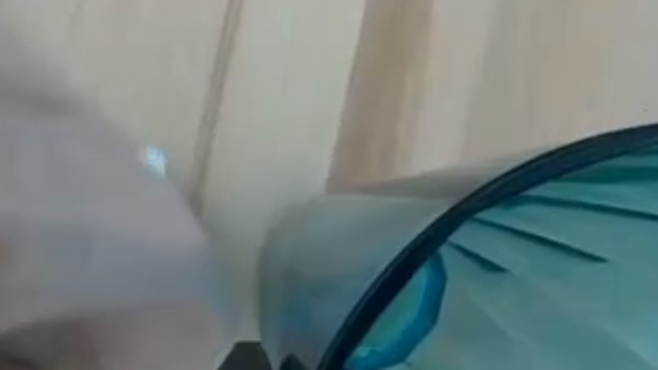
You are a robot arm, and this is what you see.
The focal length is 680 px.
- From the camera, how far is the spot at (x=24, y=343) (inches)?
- 8.4 in
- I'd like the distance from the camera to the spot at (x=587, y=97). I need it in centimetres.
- 27.9 cm
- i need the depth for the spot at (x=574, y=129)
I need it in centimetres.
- 27.6 cm
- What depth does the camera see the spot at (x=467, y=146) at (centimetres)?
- 26.4 cm
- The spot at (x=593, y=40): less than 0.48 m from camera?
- yes
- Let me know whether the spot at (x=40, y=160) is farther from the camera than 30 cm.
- no
